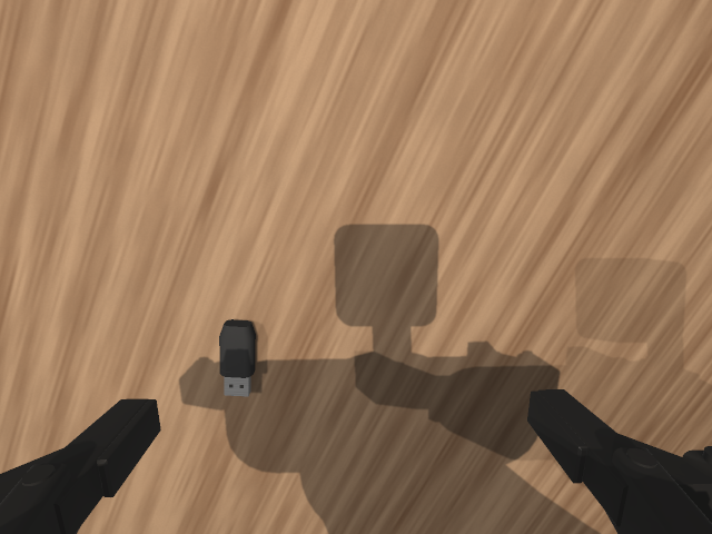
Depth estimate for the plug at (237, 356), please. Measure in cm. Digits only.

17.8

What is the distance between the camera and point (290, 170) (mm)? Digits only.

167

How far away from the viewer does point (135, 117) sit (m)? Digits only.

0.159

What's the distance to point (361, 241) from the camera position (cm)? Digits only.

17.6

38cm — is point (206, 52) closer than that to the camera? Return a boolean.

true

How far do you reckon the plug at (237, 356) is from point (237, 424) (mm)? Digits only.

47

